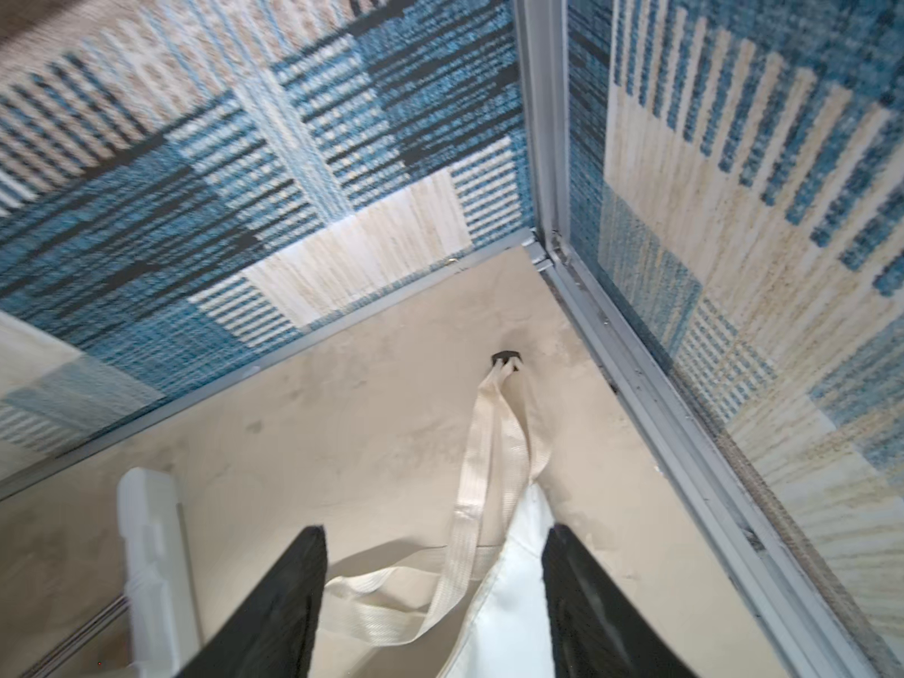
Horizontally, the cream strap is offset from the gripper to the left.
The gripper is lined up with the white bag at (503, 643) once it moves 1.9 in to the right and 8.5 in down.
